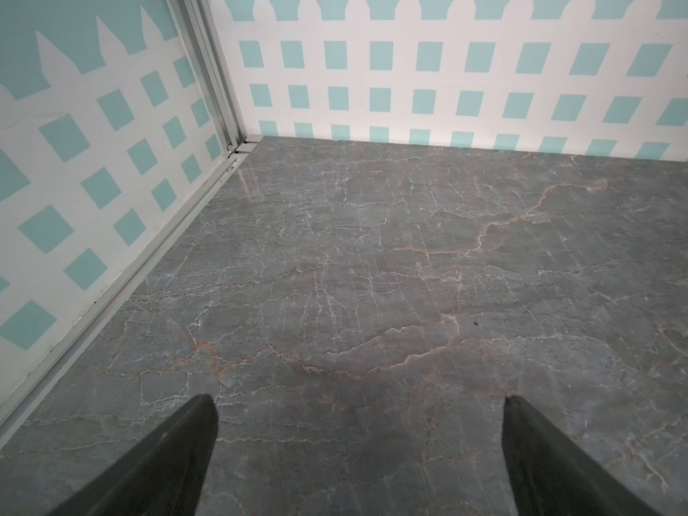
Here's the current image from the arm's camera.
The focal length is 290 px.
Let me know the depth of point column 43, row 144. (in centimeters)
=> Approx. 25.3 centimeters
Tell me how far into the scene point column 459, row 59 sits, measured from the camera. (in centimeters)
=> Approx. 34.3 centimeters
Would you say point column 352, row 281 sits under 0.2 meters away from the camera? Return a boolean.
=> False
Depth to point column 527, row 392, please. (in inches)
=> Approx. 7.0 inches
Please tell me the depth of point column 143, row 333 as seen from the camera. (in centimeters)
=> Approx. 22.7 centimeters
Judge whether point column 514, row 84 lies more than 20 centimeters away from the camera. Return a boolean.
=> True
